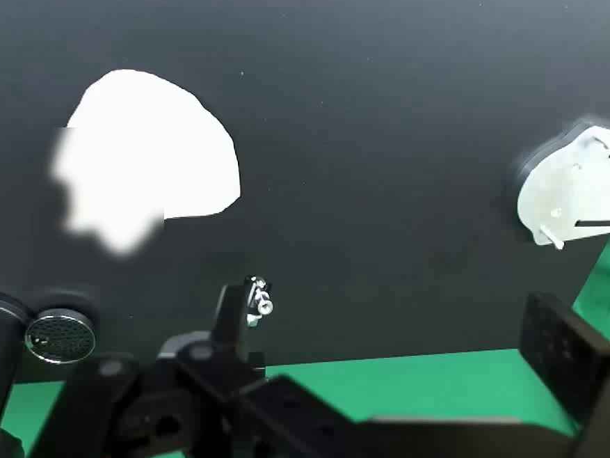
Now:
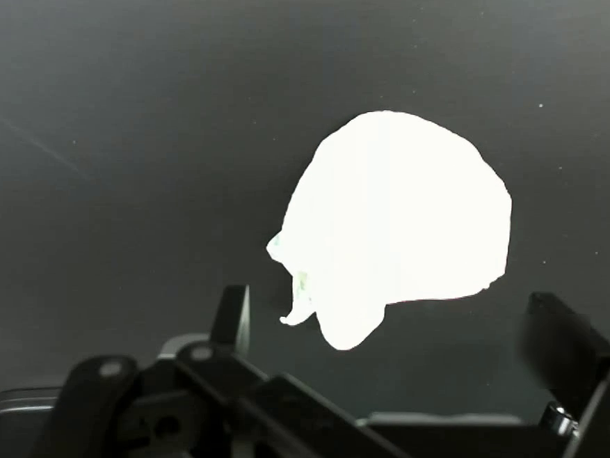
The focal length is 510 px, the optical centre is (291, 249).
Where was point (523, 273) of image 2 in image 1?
[252, 197]
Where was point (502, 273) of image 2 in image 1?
[238, 196]
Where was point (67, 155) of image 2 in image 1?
out of view
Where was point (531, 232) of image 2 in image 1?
[252, 166]
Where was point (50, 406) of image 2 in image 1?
out of view
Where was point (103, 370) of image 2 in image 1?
on the gripper
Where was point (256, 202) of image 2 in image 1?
[37, 133]
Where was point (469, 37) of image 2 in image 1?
[181, 21]
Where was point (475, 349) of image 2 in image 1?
[229, 258]
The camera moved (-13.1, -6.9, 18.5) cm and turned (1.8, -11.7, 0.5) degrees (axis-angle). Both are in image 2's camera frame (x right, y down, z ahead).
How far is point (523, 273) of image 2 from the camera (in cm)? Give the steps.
Same point in image 1: (252, 197)
Lens distortion: small
With the camera's turn undone = (252, 197) rotated by (-1.8, 11.7, -0.5) degrees = (356, 213)
Shift in x = 356 - 523 = -167 px
Pixels from centre = 356 - 291 = 65 px
Depth = (focal length * move right - pixels from centre * move ahead) / shift = (510 * (-13.1) - 65 * 18.5) / (-167) = (-6681 - 1202.5) / (-167) = -7883.5 / (-167) = 47.2 cm
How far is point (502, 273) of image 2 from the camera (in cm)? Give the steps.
Same point in image 1: (238, 196)
Lens distortion: small
With the camera's turn undone = (238, 196) rotated by (-1.8, 11.7, -0.5) degrees = (342, 212)
Shift in x = 342 - 502 = -160 px
Pixels from centre = 342 - 291 = 51 px
Depth = (focal length * move right - pixels from centre * move ahead) / shift = (510 * (-13.1) - 51 * 18.5) / (-160) = (-6681 - 943.5) / (-160) = -7624.5 / (-160) = 47.7 cm
